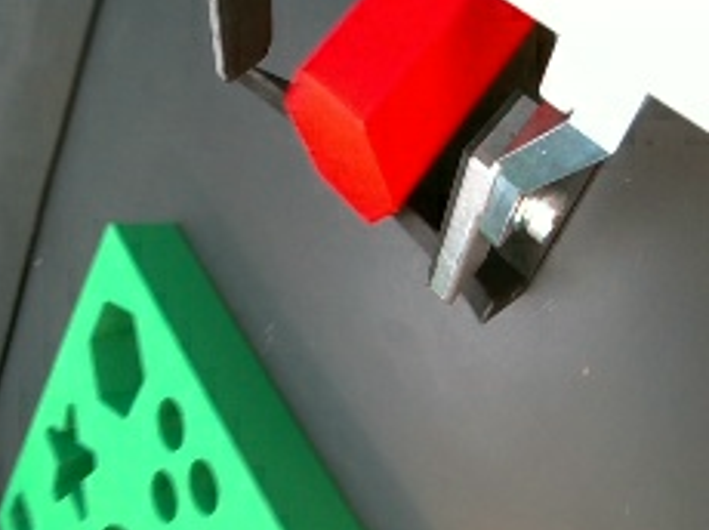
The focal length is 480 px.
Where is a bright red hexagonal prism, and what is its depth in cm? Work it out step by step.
Position in the image: (399, 78)
Endpoints: (334, 33), (457, 125)
Size in pixels = √((457 - 334)² + (125 - 33)²) = 154 px
True size ≈ 4.6 cm
Depth = focal length · true size / size in pixels = 480 · 4.6 / 154 = 14.3 cm
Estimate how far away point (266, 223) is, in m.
0.28
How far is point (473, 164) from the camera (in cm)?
10.6
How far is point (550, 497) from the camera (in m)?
0.20
